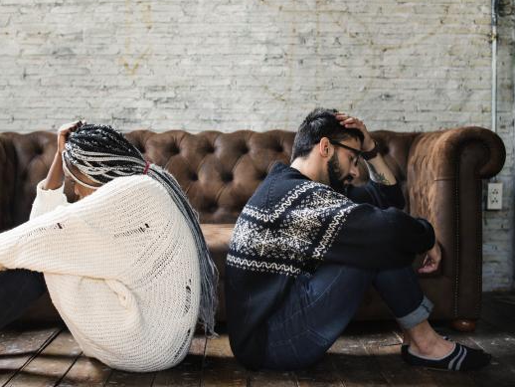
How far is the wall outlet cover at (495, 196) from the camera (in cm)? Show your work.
Edge pixels: (495, 182), (494, 210)
Actual span ≈ 15.5 cm
Apparent span = √((495 − 494)² + (210 − 182)²) = 28 px
Focal length ≈ 580 px
Distance = focal length × actual span / apparent span = 580 × 15.5 / 28 = 321.1 cm
